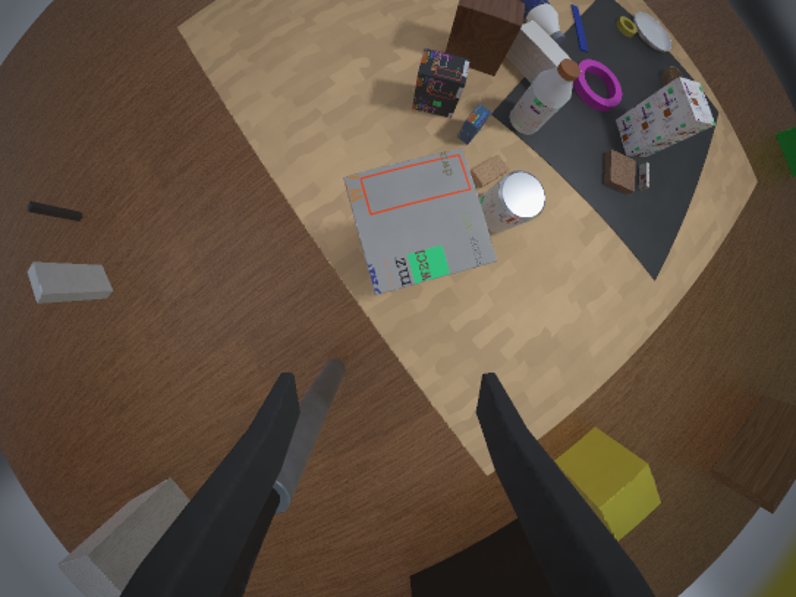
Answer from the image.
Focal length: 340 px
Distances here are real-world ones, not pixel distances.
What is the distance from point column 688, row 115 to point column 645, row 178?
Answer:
about 0.174 m
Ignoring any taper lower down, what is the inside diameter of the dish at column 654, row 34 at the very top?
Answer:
about 0.121 m
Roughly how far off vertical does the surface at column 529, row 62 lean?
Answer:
about 0°
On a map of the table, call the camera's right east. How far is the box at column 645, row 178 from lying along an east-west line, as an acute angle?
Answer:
about 78°
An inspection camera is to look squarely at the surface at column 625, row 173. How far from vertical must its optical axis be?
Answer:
about 0°
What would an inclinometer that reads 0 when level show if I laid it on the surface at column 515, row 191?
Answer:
about 0°
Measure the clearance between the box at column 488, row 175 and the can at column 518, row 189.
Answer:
about 0.011 m
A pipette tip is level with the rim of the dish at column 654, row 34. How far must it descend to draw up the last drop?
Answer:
about 0.019 m
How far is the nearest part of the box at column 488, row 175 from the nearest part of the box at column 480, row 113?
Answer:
about 0.041 m
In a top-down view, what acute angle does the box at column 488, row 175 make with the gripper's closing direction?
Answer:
about 33°
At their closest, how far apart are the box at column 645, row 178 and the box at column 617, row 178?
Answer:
about 0.028 m
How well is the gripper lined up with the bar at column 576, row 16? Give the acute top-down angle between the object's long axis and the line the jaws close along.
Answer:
about 84°
